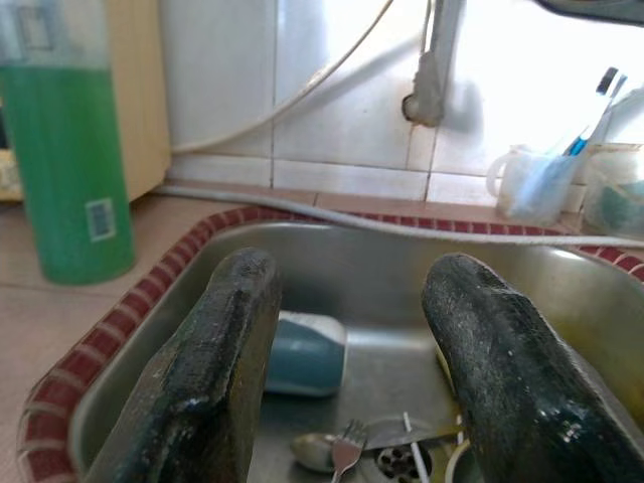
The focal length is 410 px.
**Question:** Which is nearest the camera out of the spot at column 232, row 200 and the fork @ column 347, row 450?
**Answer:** the fork @ column 347, row 450

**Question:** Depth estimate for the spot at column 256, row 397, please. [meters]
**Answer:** around 0.074m

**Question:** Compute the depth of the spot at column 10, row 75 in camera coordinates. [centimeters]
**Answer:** around 21.7cm

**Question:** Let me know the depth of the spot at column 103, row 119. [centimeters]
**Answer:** around 24.7cm

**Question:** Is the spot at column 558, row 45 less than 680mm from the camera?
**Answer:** yes

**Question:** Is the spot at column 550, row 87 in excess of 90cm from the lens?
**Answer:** no

